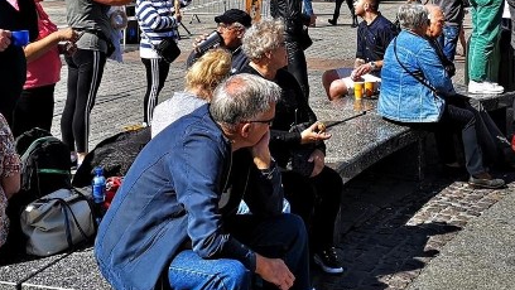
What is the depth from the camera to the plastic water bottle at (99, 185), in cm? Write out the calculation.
Edges: (100, 166), (98, 204)
Physical span across the view ≈ 18.1 cm
Span in the image = √((100 - 98)² + (204 - 166)²) = 38 px
Focal length ≈ 930 px
Depth = focal length · physical span / span in the image = 930 · 18.1 / 38 = 443.0 cm
